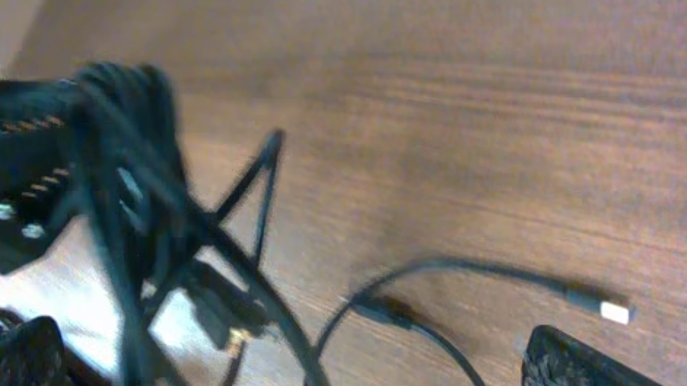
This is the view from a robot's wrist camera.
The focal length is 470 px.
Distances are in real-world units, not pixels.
From the spot at (15, 245) to the spot at (543, 233) it is 28.0cm.
From the spot at (630, 150) to the spot at (302, 85) it is 26.5cm.
From the spot at (156, 128) to the spot at (680, 255) it is 27.2cm.
Looking through the camera, the spot at (543, 233) is about 30.3cm away.
Of the spot at (156, 128) and the spot at (680, 255), the more distant from the viewpoint is the spot at (680, 255).
